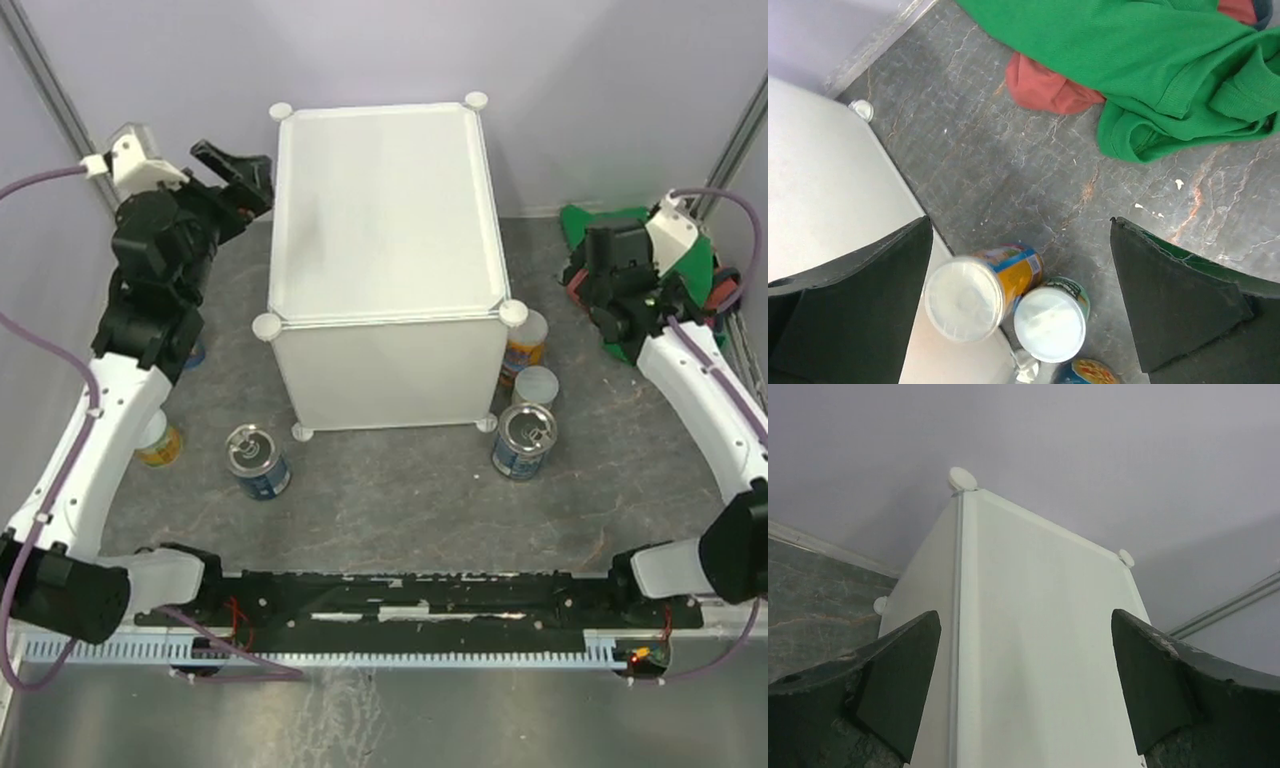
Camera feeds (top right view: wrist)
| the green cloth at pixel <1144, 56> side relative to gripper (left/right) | right |
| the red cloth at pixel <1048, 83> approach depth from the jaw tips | 219 mm |
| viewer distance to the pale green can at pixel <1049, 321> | 288 mm |
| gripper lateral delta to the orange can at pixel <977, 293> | left: 33 mm |
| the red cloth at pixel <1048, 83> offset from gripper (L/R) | right: 29 mm |
